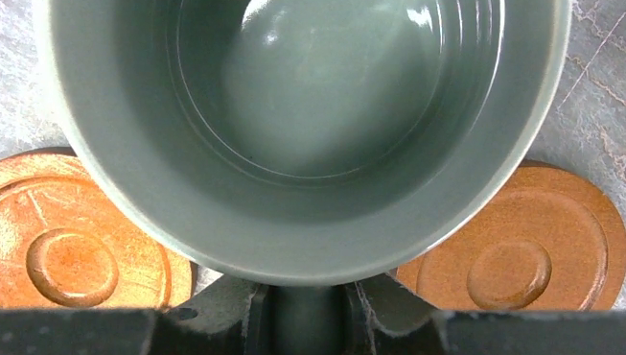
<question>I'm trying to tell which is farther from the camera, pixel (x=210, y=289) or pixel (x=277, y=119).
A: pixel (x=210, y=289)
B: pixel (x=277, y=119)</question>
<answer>B</answer>
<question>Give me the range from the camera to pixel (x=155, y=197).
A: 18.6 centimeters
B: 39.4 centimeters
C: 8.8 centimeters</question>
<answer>C</answer>
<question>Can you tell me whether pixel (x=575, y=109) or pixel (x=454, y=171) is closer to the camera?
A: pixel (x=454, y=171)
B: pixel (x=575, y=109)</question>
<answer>A</answer>
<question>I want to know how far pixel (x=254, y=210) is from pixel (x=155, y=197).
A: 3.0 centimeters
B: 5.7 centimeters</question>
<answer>A</answer>
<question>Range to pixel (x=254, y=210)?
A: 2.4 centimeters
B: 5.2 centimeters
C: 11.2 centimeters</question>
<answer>C</answer>
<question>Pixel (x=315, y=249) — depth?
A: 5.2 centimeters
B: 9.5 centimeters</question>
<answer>B</answer>
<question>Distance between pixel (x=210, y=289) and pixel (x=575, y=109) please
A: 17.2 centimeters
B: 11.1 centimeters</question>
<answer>A</answer>
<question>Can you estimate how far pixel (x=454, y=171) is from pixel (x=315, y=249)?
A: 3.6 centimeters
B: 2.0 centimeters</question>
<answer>A</answer>
